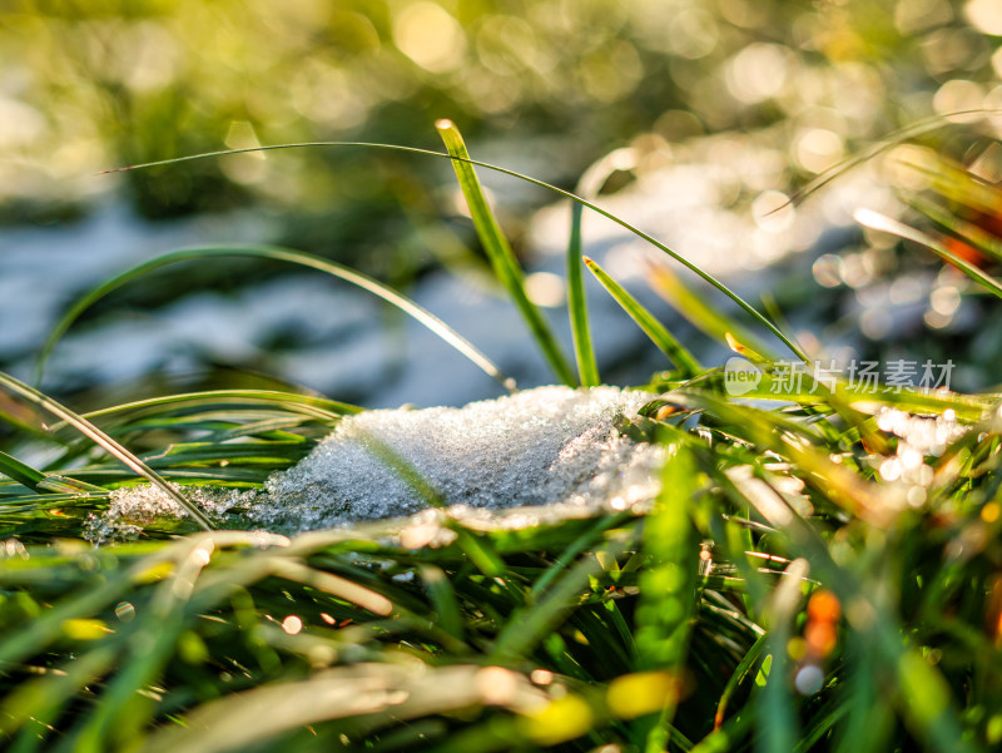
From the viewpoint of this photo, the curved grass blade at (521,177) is 7.5 inches away.
